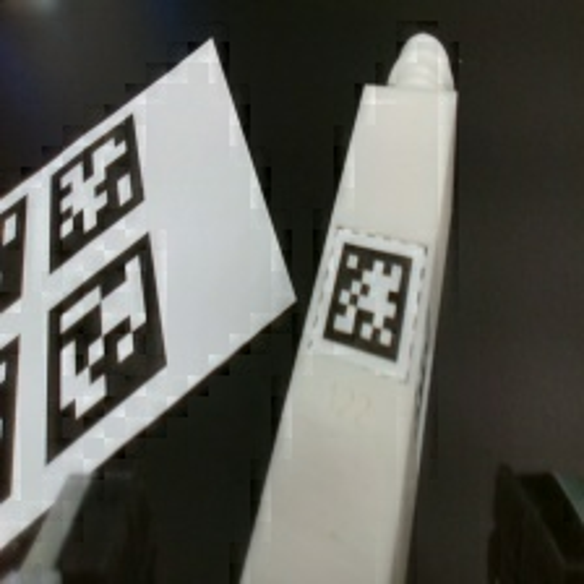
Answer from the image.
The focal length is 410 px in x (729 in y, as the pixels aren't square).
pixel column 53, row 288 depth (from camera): 191 mm
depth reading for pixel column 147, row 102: 235 mm
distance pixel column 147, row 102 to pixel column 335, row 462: 184 mm
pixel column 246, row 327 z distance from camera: 157 mm
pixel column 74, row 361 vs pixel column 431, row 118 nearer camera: Pixel column 431, row 118
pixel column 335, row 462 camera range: 100 mm
